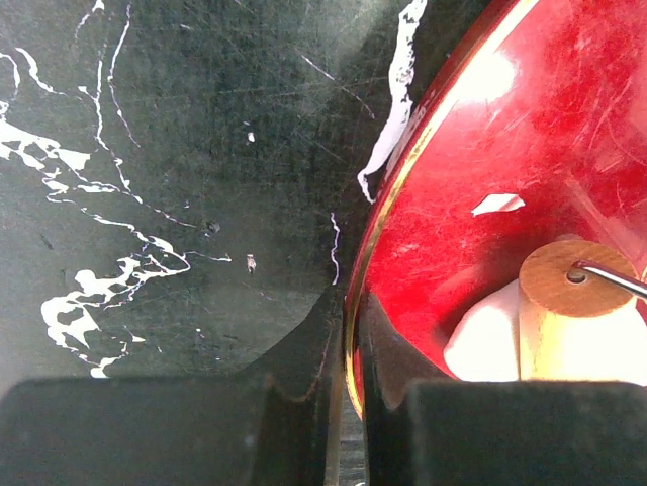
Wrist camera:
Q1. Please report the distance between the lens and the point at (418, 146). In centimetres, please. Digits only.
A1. 10.0

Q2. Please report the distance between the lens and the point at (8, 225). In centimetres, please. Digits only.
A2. 12.5

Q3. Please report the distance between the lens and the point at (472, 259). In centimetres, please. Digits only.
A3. 14.1

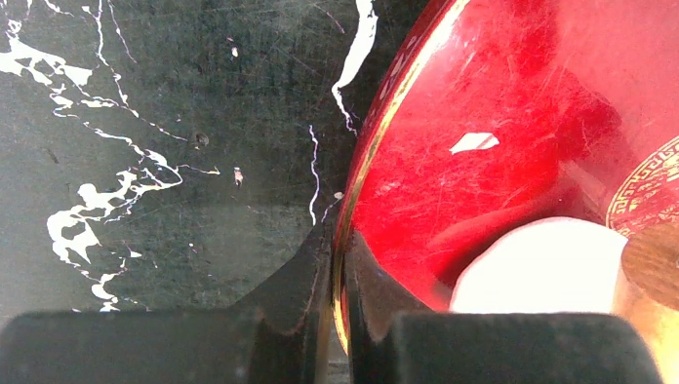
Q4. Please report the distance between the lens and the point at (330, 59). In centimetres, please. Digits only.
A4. 12.4

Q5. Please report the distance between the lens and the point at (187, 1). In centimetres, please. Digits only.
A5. 10.9

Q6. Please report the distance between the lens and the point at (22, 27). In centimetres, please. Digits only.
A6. 10.8

